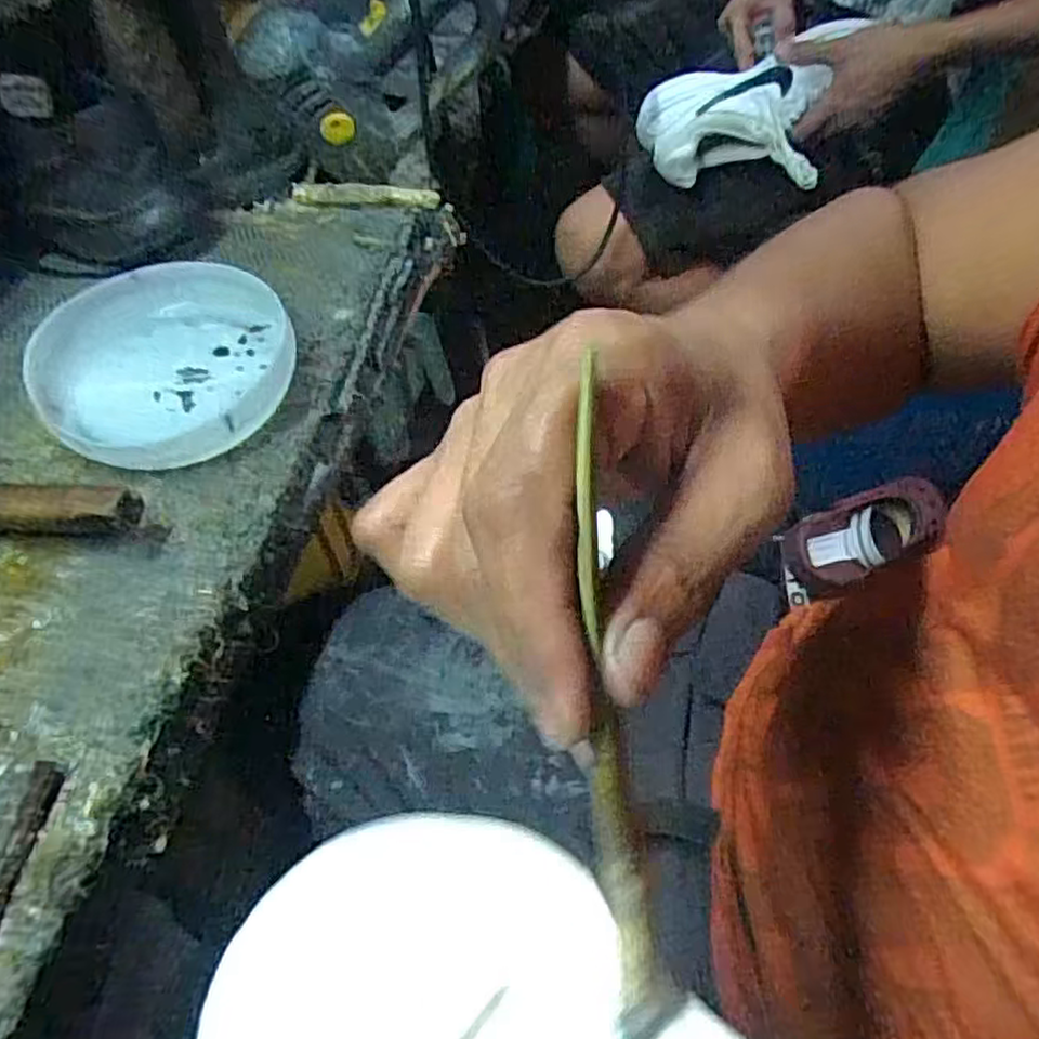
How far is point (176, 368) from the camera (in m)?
0.465
